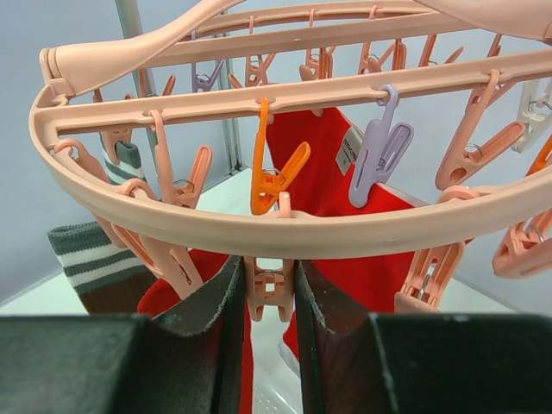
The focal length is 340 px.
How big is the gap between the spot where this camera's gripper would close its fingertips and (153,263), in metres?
0.055

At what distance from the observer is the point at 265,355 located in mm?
518

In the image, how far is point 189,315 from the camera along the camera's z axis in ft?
0.256

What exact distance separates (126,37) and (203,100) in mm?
223

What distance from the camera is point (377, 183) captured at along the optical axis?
0.716 feet

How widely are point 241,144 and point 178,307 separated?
0.863 m

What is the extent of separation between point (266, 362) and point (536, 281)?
452mm

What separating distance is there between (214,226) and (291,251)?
27mm

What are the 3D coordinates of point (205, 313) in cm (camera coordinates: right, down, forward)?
(-1.6, 2.5, 7.9)

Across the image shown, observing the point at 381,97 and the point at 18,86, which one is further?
the point at 18,86

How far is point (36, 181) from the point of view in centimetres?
61.8

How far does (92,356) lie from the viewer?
0.104ft

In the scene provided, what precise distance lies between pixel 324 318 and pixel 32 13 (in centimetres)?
66.1

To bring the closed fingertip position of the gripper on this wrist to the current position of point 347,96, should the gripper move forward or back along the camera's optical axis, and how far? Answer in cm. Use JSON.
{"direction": "forward", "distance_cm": 3.9}

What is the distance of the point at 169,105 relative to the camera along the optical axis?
0.612ft

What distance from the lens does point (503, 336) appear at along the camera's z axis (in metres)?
0.033

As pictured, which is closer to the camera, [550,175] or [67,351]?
[67,351]

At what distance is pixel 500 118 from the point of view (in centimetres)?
48.0

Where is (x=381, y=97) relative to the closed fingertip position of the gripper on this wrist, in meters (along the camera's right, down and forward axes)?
(0.063, -0.083, 0.041)

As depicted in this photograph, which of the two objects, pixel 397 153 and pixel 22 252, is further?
pixel 22 252

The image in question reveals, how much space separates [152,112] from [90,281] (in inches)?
4.84

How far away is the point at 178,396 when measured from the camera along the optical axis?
0.049 meters

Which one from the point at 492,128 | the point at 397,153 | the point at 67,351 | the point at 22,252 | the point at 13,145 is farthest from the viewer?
the point at 22,252

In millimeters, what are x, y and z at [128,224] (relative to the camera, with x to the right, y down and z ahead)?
(-53, 6, 123)

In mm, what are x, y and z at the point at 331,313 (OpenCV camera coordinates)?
(13, 25, 78)

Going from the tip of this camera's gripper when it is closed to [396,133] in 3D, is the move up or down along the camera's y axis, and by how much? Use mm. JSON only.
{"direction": "up", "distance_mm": 68}

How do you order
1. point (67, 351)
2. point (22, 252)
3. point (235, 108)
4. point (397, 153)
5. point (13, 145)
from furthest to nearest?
1. point (22, 252)
2. point (13, 145)
3. point (397, 153)
4. point (235, 108)
5. point (67, 351)
